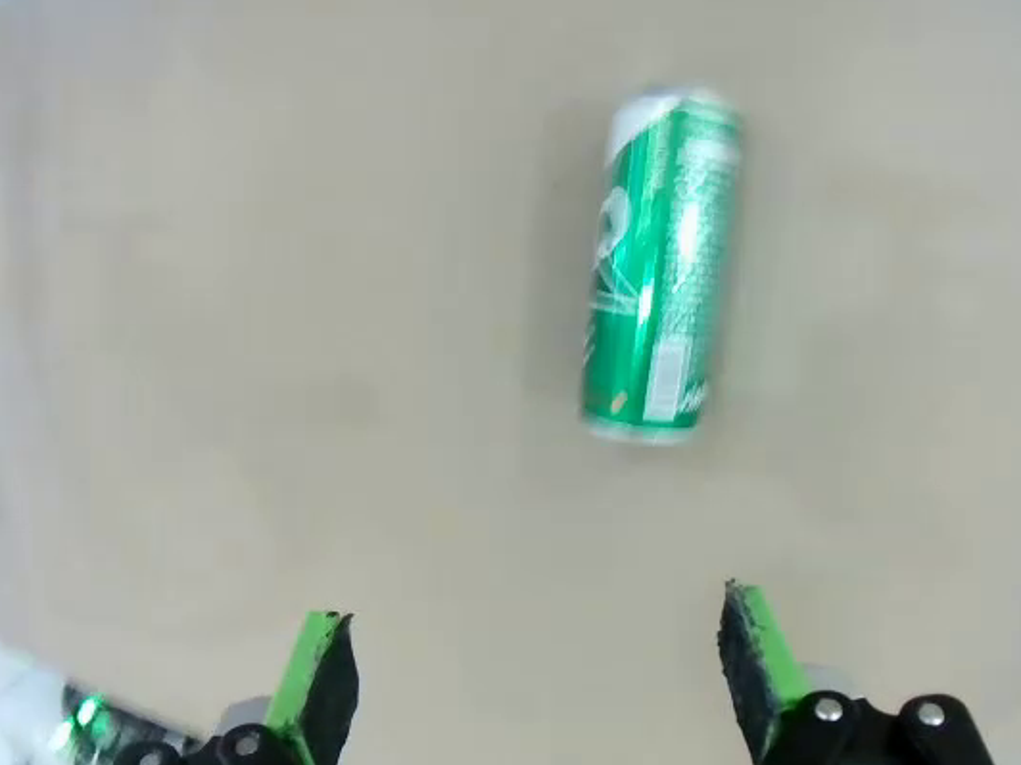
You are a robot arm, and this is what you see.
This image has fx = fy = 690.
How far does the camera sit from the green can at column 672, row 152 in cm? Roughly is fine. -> 24 centimetres
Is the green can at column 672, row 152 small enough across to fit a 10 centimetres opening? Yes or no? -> Yes
